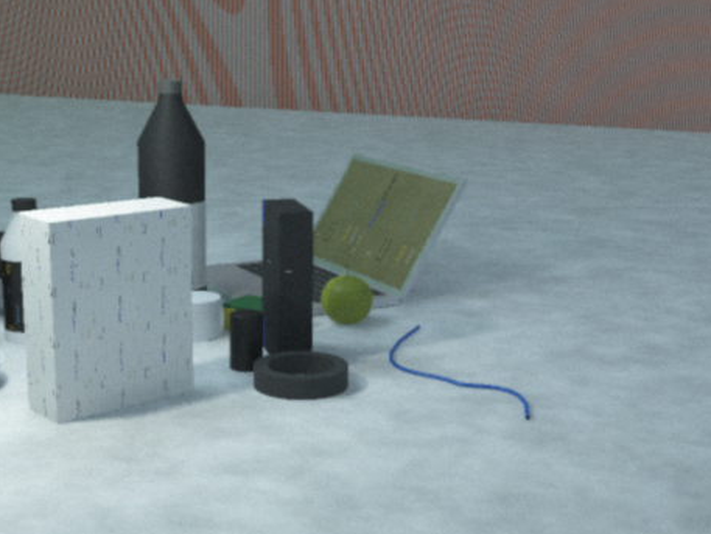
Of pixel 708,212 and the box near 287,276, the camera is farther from pixel 708,212.
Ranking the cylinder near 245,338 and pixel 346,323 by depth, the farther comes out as pixel 346,323.
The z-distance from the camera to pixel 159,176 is 1.55 metres.
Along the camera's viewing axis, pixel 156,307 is 1.26 metres out.
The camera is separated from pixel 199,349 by 1.46 metres.
